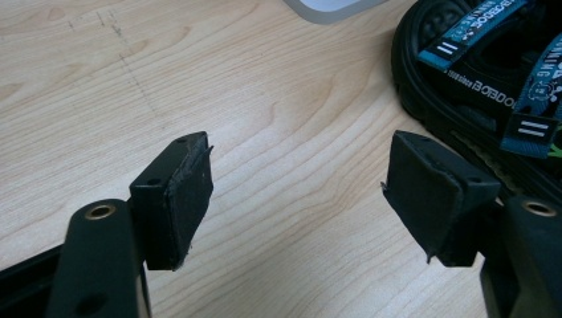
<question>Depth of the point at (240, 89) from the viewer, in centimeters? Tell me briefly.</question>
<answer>About 20.0 cm.</answer>
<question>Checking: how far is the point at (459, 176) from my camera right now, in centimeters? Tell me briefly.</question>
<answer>Estimated at 7.3 cm.</answer>
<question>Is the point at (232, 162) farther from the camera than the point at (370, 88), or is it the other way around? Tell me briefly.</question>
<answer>The point at (370, 88) is the farther one.</answer>
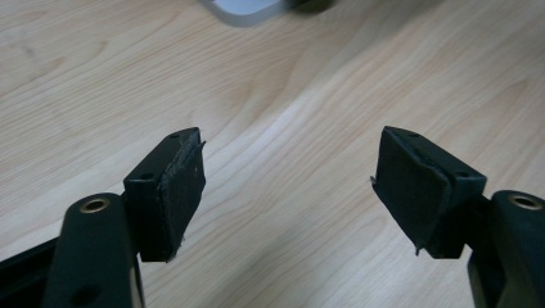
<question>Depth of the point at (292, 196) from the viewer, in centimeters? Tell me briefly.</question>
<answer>About 16.9 cm.</answer>
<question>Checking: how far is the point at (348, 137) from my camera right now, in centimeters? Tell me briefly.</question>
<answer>Estimated at 19.3 cm.</answer>
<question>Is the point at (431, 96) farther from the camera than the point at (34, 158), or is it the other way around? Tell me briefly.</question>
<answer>The point at (431, 96) is the farther one.</answer>
